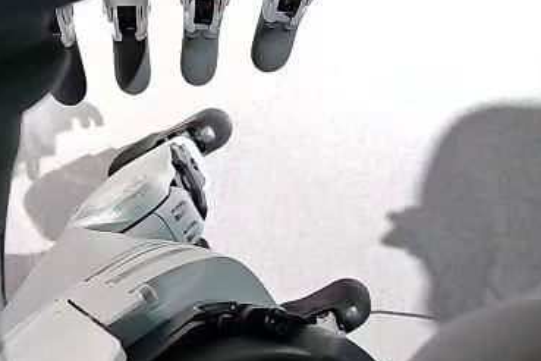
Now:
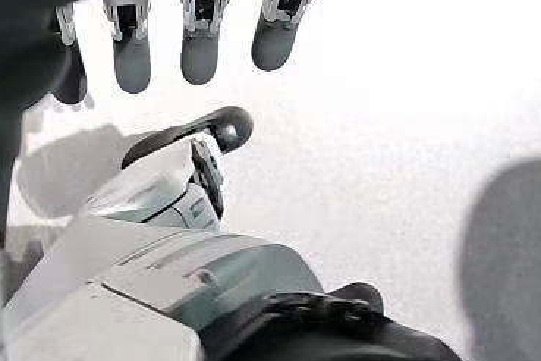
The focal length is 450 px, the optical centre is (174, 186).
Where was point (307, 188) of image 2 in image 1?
[289, 187]
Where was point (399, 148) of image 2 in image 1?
[376, 144]
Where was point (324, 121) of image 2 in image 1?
[302, 119]
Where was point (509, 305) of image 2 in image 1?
[496, 296]
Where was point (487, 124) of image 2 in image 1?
[460, 115]
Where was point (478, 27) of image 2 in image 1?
[444, 21]
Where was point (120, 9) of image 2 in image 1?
on the gripper
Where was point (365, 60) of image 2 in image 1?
[337, 59]
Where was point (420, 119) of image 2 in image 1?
[394, 114]
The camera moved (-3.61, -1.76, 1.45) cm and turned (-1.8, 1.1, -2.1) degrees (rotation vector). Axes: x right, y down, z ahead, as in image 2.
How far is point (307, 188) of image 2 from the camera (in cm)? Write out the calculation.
Same point in image 1: (289, 187)
Lens distortion: small
Corrected for the turn = (289, 187) rotated by (1.8, -1.1, 2.1) degrees = (280, 177)
Parallax in x = 280 − 307 = -27 px
Pixels from centre = 280 − 174 = 106 px
Depth = (focal length × move right − pixels from centre × move ahead) ÷ parallax = (450 × (-3.61) − 106 × 1.45) ÷ (-27) = (-1624.5 − 153.7) ÷ (-27) = -1778.2 ÷ (-27) = 65.9 cm
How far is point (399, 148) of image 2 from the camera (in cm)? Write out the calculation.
Same point in image 1: (376, 144)
Lens distortion: small
Corrected for the turn = (376, 144) rotated by (1.8, -1.1, 2.1) degrees = (368, 137)
Parallax in x = 368 − 399 = -31 px
Pixels from centre = 368 − 174 = 194 px
Depth = (focal length × move right − pixels from centre × move ahead) ÷ parallax = (450 × (-3.61) − 194 × 1.45) ÷ (-31) = (-1624.5 − 281.3) ÷ (-31) = -1905.8 ÷ (-31) = 61.5 cm
